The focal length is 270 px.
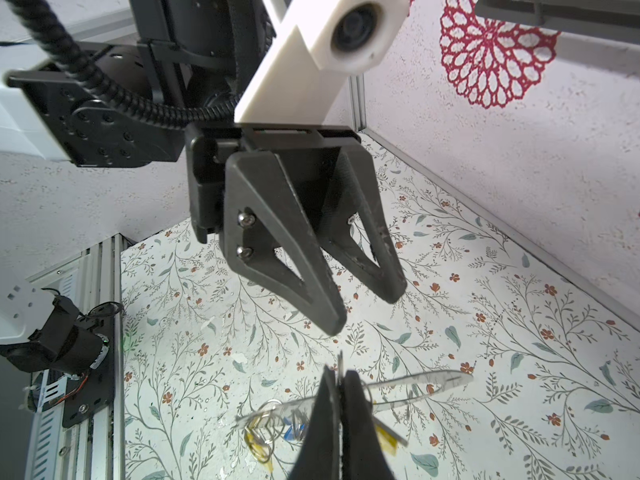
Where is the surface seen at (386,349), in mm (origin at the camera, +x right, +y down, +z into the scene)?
(106, 160, 417)

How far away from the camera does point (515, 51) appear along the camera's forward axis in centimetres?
37.7

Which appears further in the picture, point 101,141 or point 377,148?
point 377,148

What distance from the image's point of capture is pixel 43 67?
177mm

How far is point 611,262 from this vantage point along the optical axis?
38.6 cm

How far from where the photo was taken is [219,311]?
1.729 feet

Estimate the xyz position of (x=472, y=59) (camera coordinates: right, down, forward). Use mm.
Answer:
(268, -297, 441)

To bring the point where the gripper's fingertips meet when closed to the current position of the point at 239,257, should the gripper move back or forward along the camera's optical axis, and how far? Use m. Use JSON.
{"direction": "forward", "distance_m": 0.046}

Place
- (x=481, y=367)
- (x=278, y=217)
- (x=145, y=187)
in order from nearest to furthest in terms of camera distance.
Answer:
(x=278, y=217) → (x=481, y=367) → (x=145, y=187)

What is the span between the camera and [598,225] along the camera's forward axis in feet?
1.249

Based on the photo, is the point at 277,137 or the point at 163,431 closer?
the point at 277,137

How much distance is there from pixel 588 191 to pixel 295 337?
1.672ft

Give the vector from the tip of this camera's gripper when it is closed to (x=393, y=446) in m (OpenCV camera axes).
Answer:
(0.087, 0.195, 0.242)

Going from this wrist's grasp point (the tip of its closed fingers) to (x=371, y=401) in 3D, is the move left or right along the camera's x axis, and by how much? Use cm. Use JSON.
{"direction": "right", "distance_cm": 6.6}

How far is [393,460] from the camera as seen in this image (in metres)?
0.336

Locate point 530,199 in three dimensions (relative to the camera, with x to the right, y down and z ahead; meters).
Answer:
(0.389, -0.070, 0.462)

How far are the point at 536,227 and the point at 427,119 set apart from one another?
1.027 ft

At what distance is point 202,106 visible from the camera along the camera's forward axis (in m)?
0.178

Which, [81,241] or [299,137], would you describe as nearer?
[299,137]

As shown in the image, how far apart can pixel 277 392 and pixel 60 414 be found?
36.0 centimetres

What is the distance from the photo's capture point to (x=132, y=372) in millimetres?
492

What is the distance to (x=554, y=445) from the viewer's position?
30.5cm

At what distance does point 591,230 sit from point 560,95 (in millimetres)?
206

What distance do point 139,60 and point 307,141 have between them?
0.120 metres

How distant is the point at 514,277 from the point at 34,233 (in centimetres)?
99.4

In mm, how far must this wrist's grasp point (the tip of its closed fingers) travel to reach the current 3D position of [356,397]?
18

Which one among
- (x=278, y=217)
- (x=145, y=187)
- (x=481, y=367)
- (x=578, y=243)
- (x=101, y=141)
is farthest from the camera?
(x=145, y=187)
